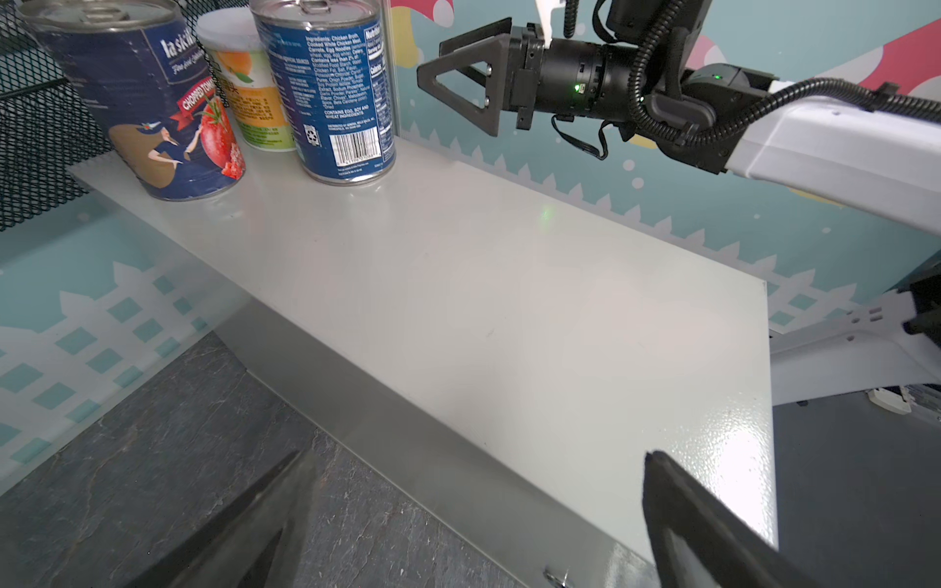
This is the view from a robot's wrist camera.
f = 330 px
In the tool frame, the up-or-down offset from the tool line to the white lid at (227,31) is 13.6 centimetres up.
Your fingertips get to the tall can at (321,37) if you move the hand 9.6 centimetres left, 12.5 centimetres up and 19.4 centimetres forward.
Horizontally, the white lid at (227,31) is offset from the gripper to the left.
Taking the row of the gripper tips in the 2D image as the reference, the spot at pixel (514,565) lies below it.
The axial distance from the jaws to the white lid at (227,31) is 24.7 centimetres.
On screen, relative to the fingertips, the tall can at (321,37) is higher.
